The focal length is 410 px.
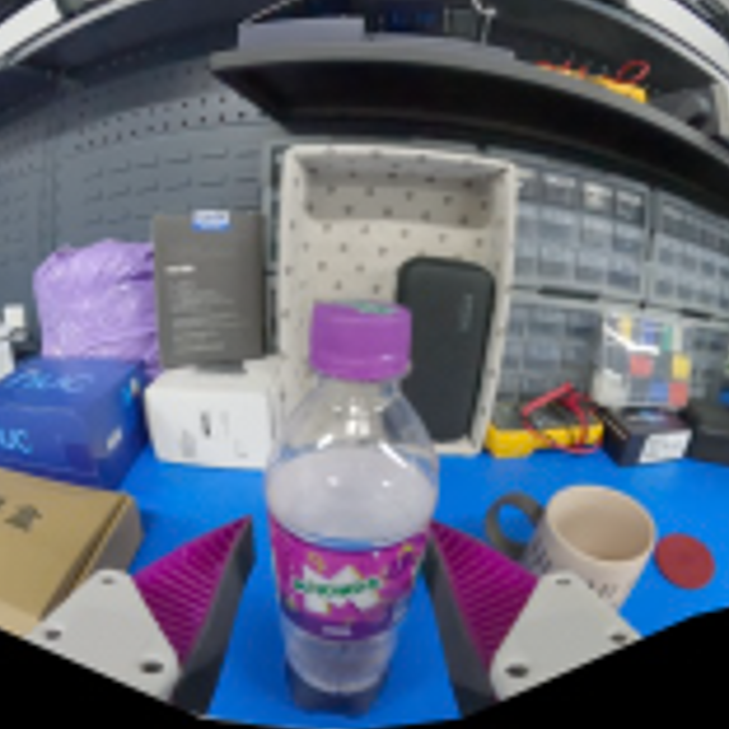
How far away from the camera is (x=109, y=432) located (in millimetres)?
362

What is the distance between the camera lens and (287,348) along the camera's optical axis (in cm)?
45.1

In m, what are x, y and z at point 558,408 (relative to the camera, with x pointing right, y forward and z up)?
(0.266, 0.513, -0.060)

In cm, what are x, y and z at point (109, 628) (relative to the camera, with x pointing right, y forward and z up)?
(-5.7, 6.5, -6.2)

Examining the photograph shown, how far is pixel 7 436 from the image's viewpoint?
30.0 cm

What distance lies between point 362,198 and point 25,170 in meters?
0.818

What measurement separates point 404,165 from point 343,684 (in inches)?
18.11

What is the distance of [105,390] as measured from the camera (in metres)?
0.363

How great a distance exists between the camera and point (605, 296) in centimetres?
51.5

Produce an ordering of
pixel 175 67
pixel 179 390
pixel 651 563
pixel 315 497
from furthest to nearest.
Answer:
pixel 175 67 → pixel 179 390 → pixel 651 563 → pixel 315 497

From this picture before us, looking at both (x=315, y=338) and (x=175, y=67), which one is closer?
(x=315, y=338)

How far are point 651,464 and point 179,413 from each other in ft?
2.016

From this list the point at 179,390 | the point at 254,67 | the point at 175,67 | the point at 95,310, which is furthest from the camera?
the point at 175,67

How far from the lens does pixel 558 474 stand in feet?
1.464

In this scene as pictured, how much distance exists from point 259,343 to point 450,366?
0.238 metres

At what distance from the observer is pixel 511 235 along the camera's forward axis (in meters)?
0.402

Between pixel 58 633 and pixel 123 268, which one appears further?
pixel 123 268

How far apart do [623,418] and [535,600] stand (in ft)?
1.647

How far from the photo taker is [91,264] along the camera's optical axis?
435mm

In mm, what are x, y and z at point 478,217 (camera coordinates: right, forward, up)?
(143, 468, 180)

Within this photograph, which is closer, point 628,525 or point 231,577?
point 231,577

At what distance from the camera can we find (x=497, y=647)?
72 millimetres

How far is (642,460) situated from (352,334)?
0.534m
